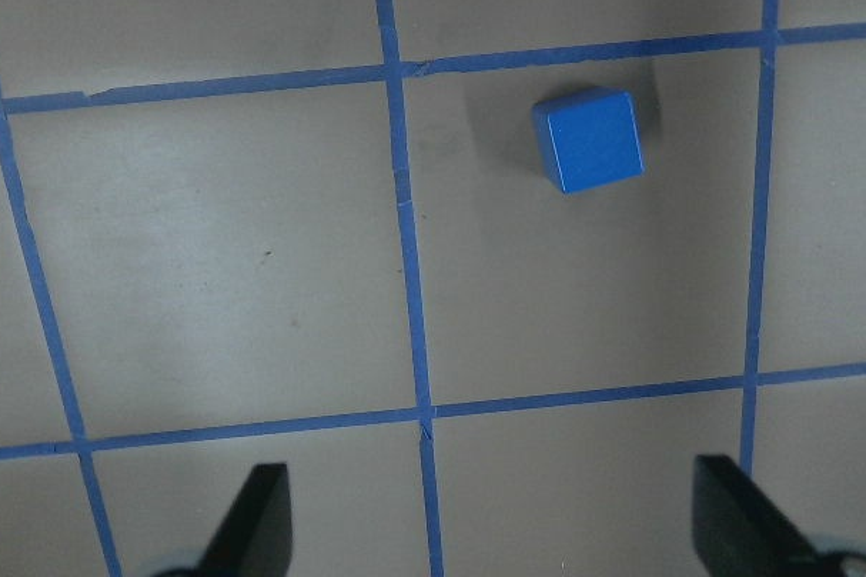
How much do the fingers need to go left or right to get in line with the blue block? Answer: Right: 71 mm.
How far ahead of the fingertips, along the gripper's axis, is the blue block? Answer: About 229 mm.
